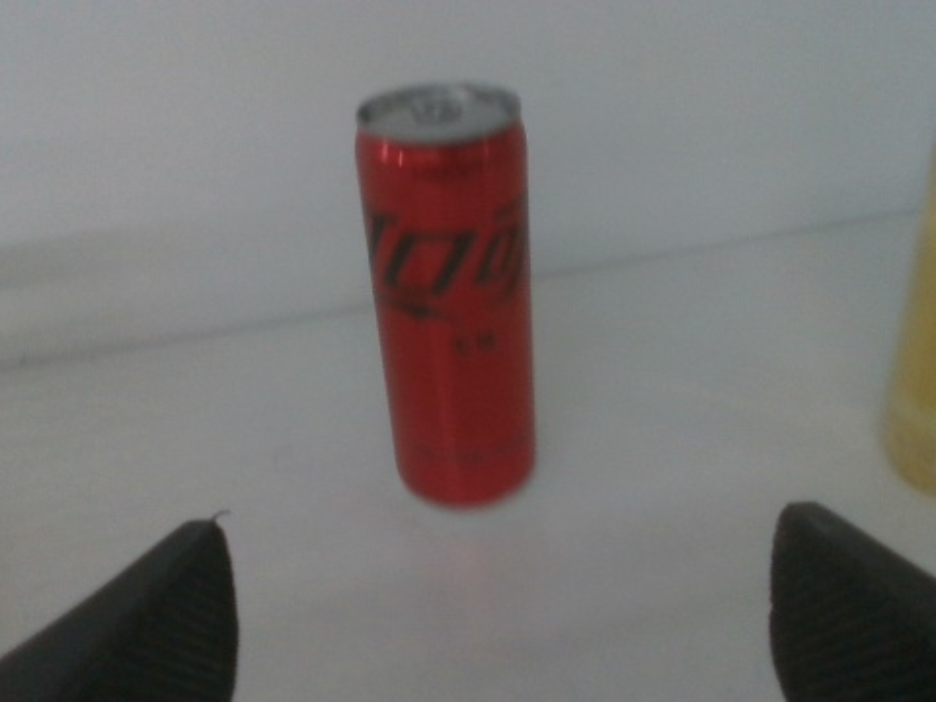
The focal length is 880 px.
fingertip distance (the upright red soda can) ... 16.8 centimetres.
